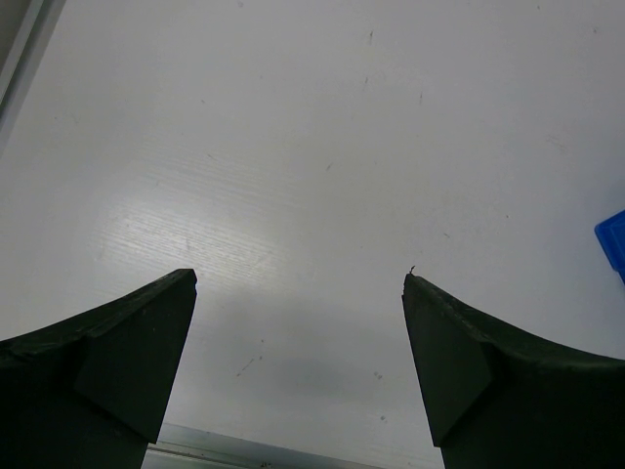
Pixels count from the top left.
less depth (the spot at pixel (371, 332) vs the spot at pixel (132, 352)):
The spot at pixel (132, 352).
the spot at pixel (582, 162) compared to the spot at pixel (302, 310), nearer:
The spot at pixel (302, 310).
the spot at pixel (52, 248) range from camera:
33.5 cm.
